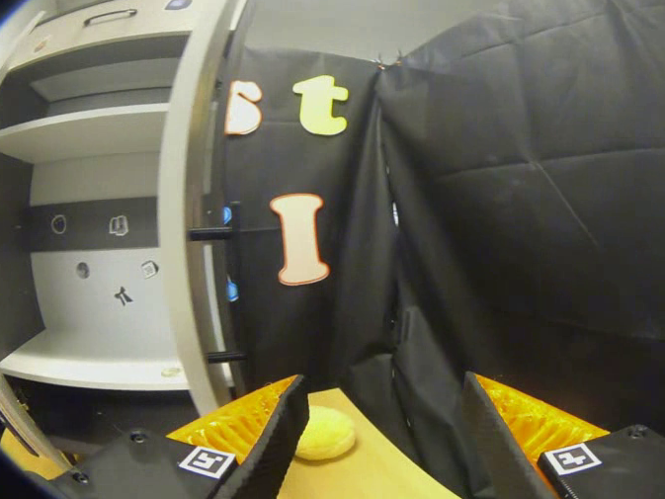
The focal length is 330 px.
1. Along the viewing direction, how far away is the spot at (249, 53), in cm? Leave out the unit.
94.7
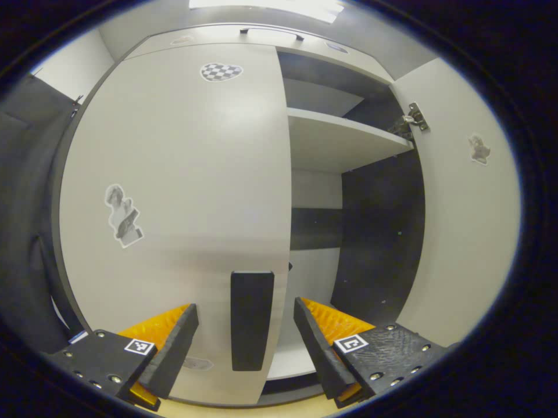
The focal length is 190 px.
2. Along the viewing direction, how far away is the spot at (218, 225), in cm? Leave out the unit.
15.3
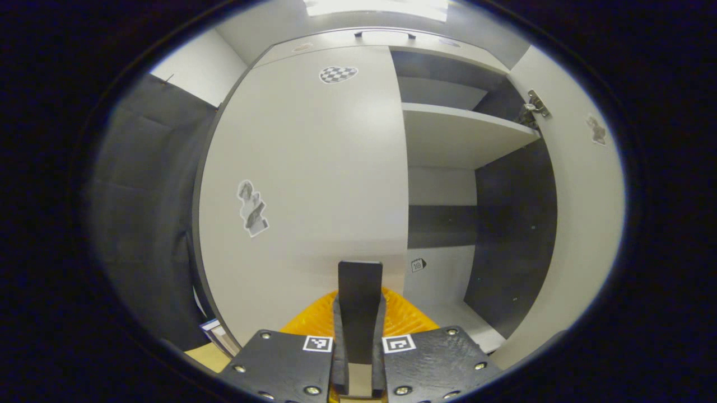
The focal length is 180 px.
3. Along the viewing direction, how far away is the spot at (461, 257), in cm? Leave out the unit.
42.2
